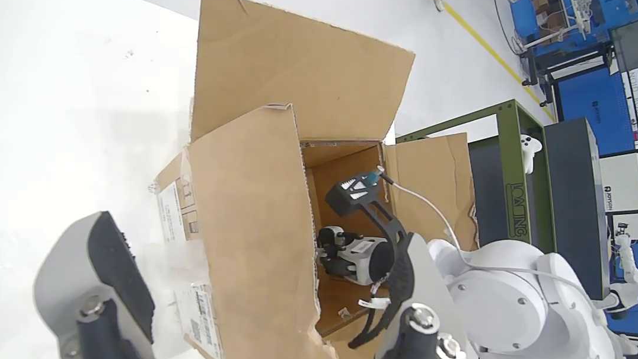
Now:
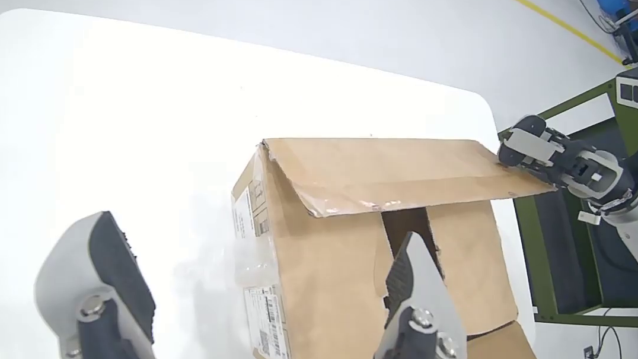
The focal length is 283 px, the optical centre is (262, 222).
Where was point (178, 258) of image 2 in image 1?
[34, 252]
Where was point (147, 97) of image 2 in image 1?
[5, 51]
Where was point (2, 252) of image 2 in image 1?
out of view
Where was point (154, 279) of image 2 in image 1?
[2, 276]
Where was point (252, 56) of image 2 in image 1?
[151, 19]
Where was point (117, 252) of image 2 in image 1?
on the gripper
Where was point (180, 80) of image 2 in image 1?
[52, 35]
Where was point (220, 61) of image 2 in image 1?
[109, 18]
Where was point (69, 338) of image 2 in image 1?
on the gripper
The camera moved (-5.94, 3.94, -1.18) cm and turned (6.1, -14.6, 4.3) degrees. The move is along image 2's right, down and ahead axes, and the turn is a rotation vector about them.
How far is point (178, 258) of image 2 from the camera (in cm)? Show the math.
Match in image 1: (34, 252)
Lens distortion: too large to triangulate
Estimated depth ≈ 37.9 cm
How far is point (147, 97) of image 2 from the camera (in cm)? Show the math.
Match in image 1: (5, 51)
Lens distortion: too large to triangulate
Estimated depth ≈ 41.4 cm
